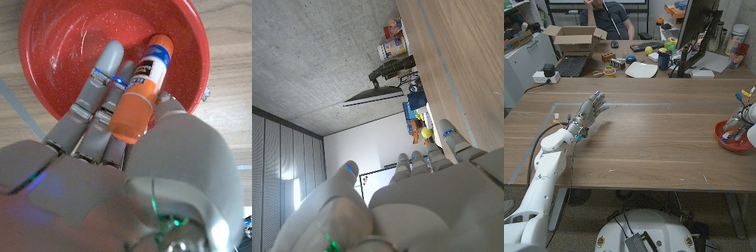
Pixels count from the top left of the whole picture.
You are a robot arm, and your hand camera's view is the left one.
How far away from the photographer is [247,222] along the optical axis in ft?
2.30

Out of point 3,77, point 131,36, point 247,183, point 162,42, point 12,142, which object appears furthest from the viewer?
point 247,183

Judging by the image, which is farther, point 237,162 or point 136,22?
point 237,162

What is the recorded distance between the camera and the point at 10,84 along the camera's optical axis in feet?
0.72

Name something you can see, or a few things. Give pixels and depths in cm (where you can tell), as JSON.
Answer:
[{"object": "glue stick", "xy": [141, 89]}, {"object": "red bowl", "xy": [50, 42], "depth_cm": 15.8}]

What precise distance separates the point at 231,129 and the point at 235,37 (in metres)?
0.14

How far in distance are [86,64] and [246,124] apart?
10.08 inches

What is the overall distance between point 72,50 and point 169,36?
103mm

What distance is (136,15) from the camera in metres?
0.15

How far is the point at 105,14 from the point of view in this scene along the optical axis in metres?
0.15

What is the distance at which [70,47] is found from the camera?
0.561ft

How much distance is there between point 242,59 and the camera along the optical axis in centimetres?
16.9

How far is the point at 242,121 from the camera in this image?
233mm

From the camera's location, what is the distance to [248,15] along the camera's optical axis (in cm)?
14.1

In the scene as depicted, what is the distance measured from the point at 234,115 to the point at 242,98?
2.9 cm

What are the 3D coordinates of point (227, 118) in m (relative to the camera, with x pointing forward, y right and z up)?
(0.230, 0.160, 0.011)

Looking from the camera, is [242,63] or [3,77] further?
[3,77]

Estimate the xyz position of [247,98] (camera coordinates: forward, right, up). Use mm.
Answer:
(204, 171, 35)
